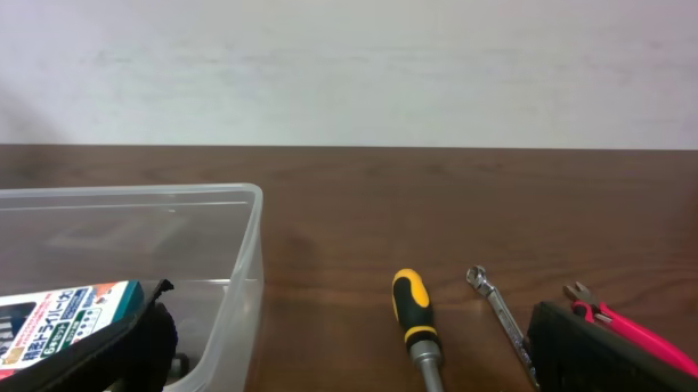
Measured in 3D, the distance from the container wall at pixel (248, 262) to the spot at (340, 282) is 141 mm.
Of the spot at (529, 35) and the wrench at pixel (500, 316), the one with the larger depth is the spot at (529, 35).
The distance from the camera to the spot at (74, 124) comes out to 629 mm.
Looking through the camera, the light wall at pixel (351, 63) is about 552 mm away.
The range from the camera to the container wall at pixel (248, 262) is 221 mm.
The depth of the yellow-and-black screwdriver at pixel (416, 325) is 272 mm.
